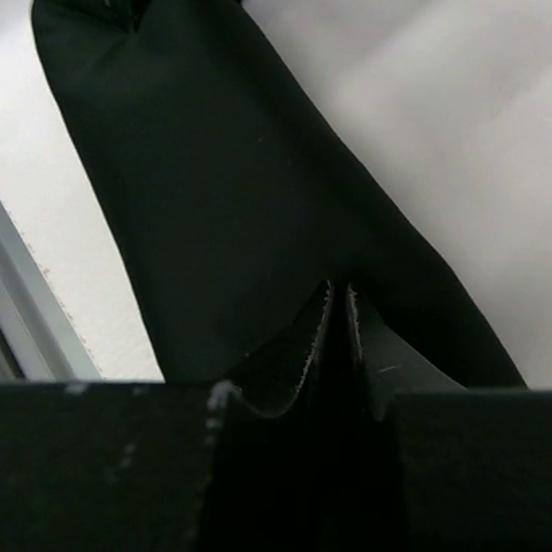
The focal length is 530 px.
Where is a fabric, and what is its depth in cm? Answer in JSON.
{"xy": [220, 176], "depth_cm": 17.3}
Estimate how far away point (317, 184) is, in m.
0.17
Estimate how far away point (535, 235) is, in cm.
18.2
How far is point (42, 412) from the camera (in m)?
0.04
